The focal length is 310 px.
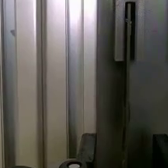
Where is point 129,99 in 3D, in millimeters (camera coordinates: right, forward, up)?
(27, 181, -9)

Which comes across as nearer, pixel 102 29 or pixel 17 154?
pixel 102 29

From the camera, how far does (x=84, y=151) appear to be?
130mm

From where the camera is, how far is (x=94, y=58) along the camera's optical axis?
0.185 meters

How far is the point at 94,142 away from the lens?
142 millimetres

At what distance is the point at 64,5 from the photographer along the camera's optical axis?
0.601ft

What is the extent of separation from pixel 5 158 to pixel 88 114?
6.0 centimetres

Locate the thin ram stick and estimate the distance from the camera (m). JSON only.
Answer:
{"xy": [126, 93], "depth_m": 0.177}

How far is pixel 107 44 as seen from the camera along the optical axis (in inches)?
6.99

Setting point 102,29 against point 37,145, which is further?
point 37,145

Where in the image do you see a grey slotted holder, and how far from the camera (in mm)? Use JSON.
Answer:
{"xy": [156, 55], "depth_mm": 176}

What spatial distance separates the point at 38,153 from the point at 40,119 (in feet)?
0.070

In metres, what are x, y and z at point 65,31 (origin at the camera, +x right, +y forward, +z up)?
(-0.011, 0.186, 0.032)

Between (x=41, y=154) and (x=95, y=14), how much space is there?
0.094m

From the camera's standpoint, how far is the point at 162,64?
0.176 m

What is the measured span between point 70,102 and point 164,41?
0.068 metres

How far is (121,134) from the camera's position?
186 millimetres

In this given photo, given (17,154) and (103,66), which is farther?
(17,154)

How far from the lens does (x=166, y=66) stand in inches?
6.95
